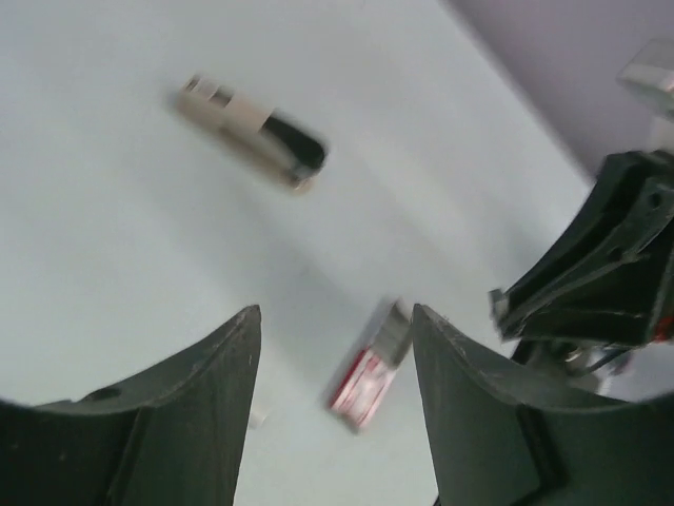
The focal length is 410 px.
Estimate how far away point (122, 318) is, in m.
0.321
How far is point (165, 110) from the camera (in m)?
0.388
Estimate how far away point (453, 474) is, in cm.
9.5
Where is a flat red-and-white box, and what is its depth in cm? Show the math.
Pixel: (368, 371)
Edge pixels: (340, 418), (405, 309)
Size in the image = sqrt((405 - 340)^2 + (418 - 309)^2) = 127 px
Actual size ≈ 13.4 cm
Distance from the camera = focal length * actual size / size in the image = 410 * 13.4 / 127 = 43.3 cm
